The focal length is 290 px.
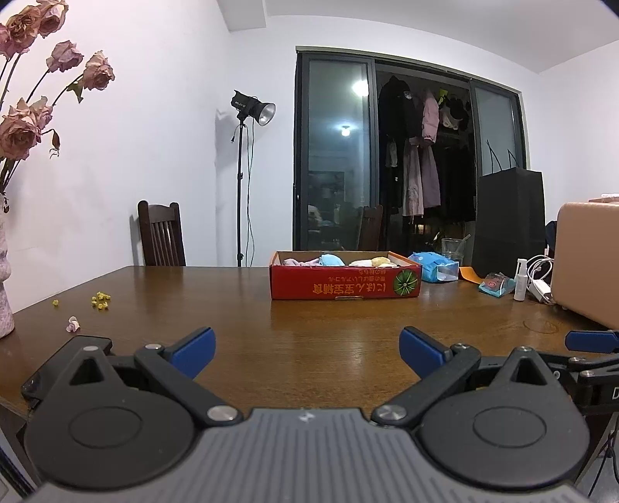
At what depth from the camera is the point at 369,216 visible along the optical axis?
197.0cm

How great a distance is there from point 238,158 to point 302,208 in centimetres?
62.6

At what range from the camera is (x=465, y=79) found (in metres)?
2.099

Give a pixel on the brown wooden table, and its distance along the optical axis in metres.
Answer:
(271, 321), 0.470 metres

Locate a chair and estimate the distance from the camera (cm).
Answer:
(161, 234), 110.9 cm

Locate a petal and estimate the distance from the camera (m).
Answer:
[73,325], 0.350 m

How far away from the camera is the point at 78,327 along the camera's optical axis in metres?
0.361

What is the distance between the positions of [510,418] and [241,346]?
36.6 centimetres

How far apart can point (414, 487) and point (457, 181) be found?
12.804 ft

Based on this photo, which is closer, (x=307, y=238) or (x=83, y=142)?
(x=83, y=142)

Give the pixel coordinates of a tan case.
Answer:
(588, 267)

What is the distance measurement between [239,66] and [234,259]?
1.590 m

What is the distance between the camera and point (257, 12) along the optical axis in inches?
65.57

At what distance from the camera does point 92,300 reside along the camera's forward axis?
1.616 ft

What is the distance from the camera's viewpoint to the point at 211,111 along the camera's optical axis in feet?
5.835

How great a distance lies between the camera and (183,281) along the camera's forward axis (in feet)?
2.342

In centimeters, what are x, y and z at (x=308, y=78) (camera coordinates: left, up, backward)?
(0.0, 149.5, -208.4)

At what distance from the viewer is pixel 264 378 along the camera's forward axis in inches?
11.73

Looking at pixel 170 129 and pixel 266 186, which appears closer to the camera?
pixel 170 129

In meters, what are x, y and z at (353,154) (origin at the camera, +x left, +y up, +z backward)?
(-0.362, 0.838, -2.234)

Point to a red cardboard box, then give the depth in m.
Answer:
[344, 284], 0.586 m

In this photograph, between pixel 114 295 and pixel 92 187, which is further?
pixel 92 187
